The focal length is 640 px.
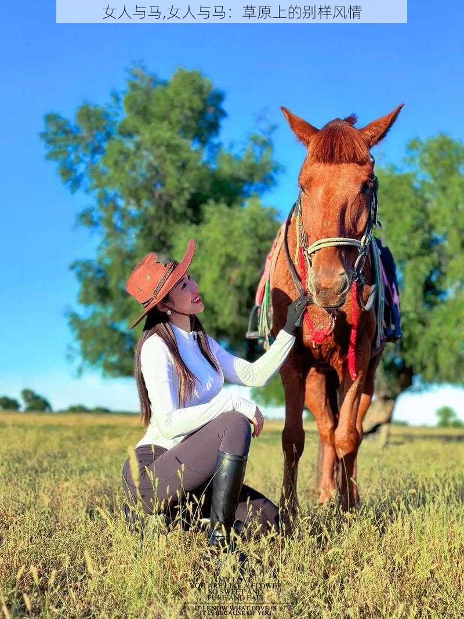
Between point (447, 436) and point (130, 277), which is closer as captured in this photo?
point (130, 277)

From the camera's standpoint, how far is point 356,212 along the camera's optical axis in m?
4.17

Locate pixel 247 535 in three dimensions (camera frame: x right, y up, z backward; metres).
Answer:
(0.09, -1.30, -3.70)

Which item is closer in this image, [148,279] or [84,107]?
[148,279]

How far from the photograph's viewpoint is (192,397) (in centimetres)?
374

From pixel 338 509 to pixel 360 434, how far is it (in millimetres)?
838

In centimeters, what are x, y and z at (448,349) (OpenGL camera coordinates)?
(646, -119, -1917)

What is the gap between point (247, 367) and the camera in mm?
4238

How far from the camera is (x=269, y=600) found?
2.73m

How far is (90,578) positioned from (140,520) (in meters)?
0.50

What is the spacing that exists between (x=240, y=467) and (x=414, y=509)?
70.3 inches

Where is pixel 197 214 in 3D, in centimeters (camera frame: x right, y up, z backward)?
(-131, 362, -2444)

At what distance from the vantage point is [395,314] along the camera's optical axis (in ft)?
21.2

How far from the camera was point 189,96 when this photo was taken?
26062 mm

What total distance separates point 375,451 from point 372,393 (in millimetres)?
7062

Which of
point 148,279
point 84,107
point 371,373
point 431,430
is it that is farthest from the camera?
point 431,430

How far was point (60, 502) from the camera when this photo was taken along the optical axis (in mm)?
5020

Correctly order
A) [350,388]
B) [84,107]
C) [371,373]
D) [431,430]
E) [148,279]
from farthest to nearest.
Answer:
[431,430]
[84,107]
[371,373]
[350,388]
[148,279]

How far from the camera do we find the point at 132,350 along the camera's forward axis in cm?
2339

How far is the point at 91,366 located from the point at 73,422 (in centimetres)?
320

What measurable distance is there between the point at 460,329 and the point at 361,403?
1381 centimetres

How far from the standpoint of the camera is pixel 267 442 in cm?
1571
